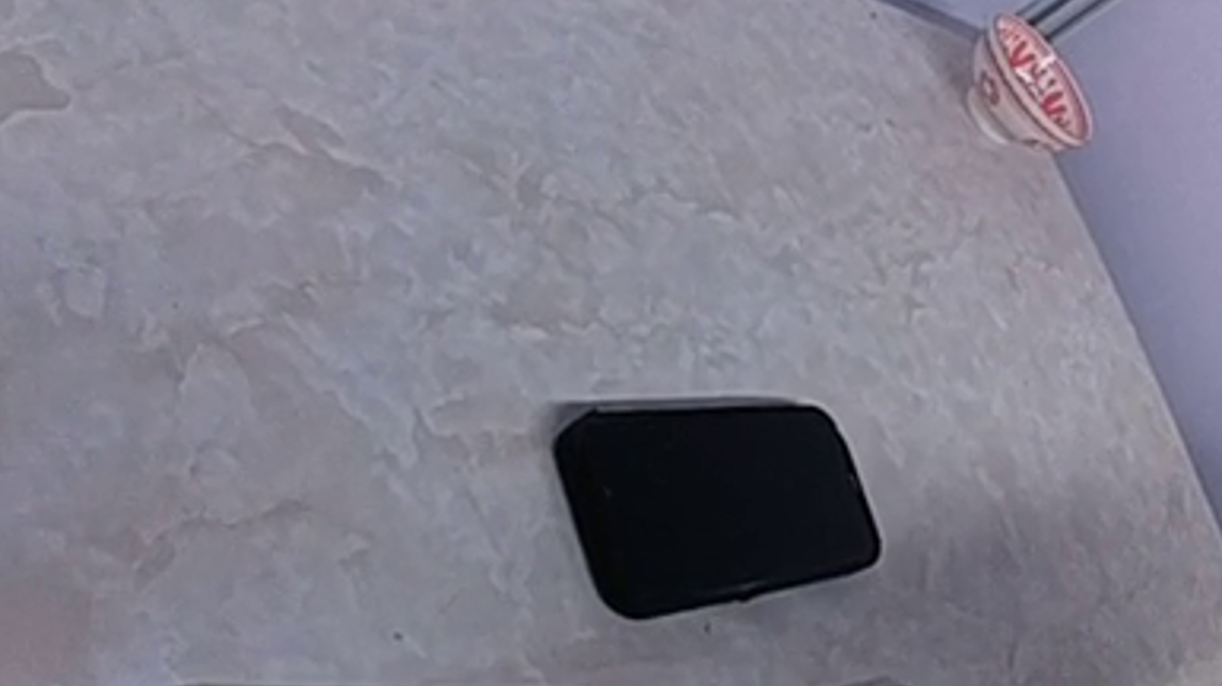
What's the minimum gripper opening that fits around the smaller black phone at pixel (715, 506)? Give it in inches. About 3.1 in.
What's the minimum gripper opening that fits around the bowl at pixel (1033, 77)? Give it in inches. About 4.0 in.
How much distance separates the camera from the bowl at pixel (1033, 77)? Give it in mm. Estimated at 810 mm.
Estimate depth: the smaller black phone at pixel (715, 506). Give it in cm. Its depth is about 42.3 cm.
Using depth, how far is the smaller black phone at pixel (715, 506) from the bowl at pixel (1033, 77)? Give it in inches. 21.0 in
